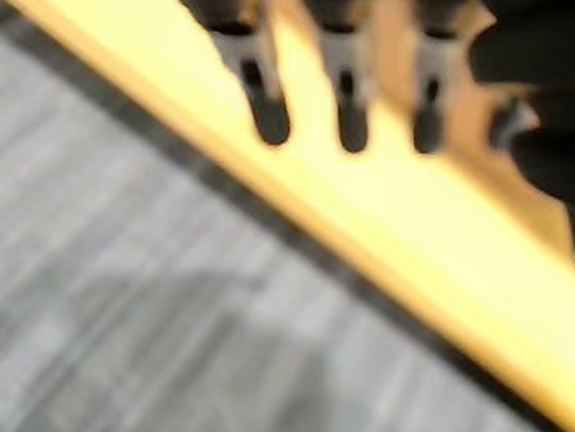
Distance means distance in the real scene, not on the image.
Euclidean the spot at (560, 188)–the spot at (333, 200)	0.40 m.
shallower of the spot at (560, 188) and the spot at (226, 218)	The spot at (560, 188).
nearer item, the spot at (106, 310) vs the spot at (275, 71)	The spot at (275, 71).
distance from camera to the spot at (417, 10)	0.11 m.
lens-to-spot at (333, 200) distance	0.46 m.
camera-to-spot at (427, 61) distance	0.13 m.
